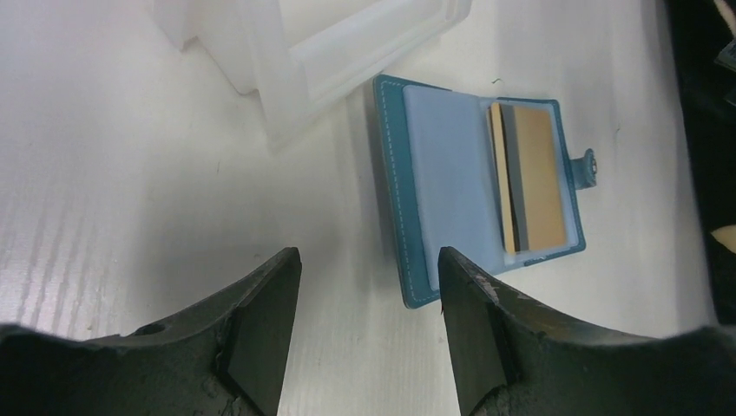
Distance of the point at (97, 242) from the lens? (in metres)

Roughly 0.126 m

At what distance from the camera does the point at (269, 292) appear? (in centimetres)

Roughly 10.4 cm

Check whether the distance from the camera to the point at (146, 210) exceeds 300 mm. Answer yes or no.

No

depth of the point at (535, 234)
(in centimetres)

Roughly 22.0 cm

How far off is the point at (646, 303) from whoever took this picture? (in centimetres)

Roughly 29.3 cm

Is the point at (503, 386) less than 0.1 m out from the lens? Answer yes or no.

Yes

